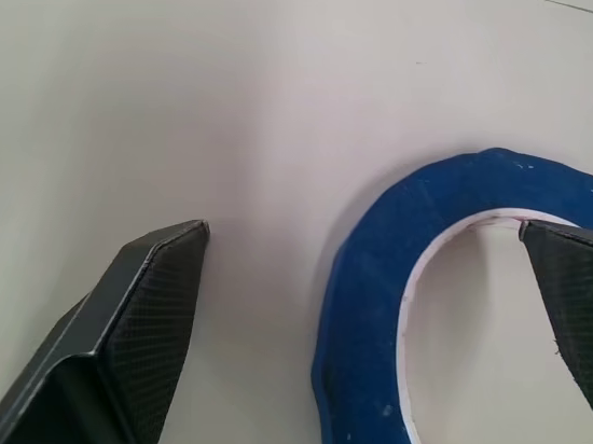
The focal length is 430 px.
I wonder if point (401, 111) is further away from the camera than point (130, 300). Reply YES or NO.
YES
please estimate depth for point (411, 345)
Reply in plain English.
The depth of point (411, 345) is 4.0 inches.
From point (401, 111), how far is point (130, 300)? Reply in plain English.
Between point (401, 111) and point (130, 300), the distance is 3.7 inches.
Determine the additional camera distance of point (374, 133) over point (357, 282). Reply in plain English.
The depth gap between point (357, 282) and the farther point (374, 133) is 1.1 inches.
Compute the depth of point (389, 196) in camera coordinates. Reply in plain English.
Point (389, 196) is at a depth of 4.2 inches.
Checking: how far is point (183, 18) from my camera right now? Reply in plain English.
The distance between the lens and point (183, 18) is 4.7 inches.
